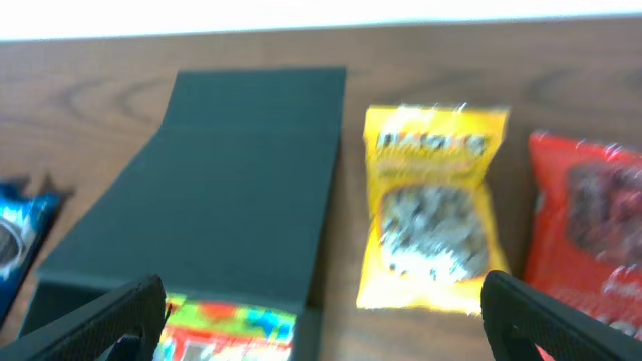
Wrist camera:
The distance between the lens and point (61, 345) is 61 mm.
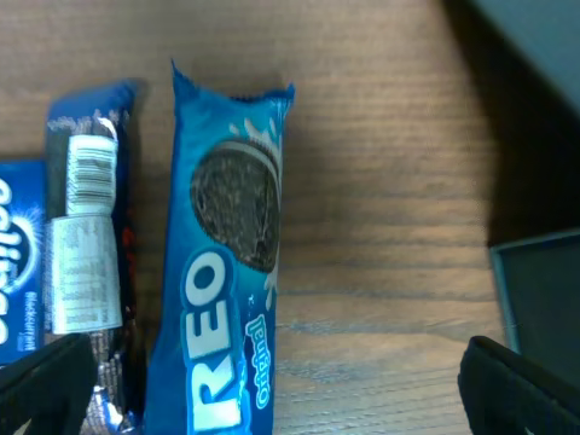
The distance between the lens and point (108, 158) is 147 mm.
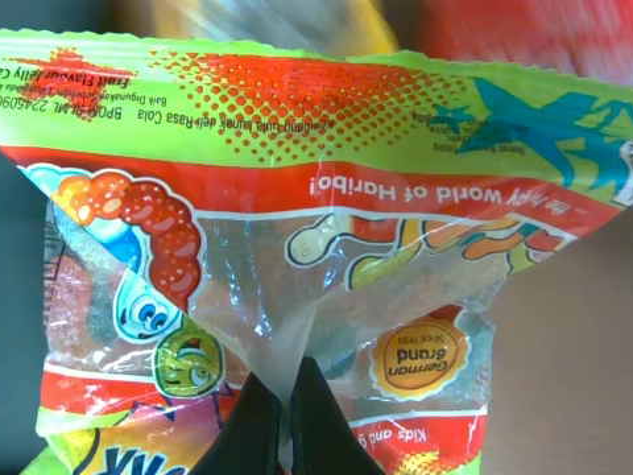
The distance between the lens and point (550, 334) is 208 mm.
